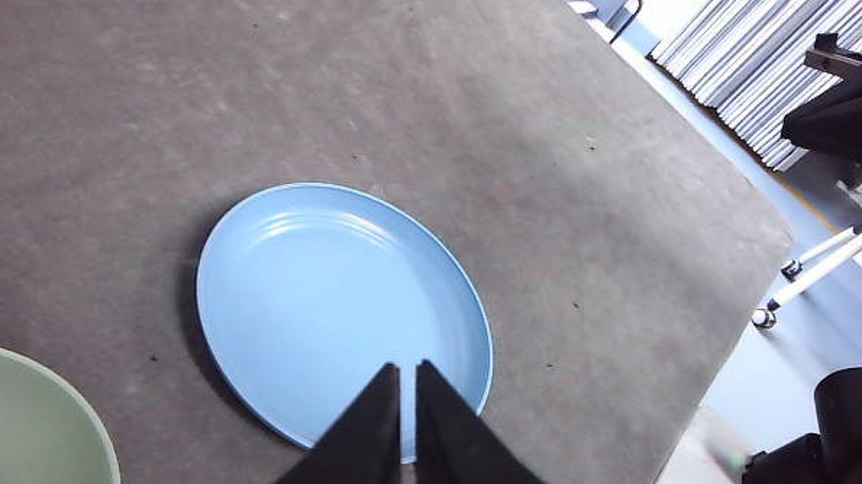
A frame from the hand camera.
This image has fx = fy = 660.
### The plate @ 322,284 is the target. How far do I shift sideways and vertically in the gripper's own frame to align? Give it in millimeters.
59 to the left; 119 down

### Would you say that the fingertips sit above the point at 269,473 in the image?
yes

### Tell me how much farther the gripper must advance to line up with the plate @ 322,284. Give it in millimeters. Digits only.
289

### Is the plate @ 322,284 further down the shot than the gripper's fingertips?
no

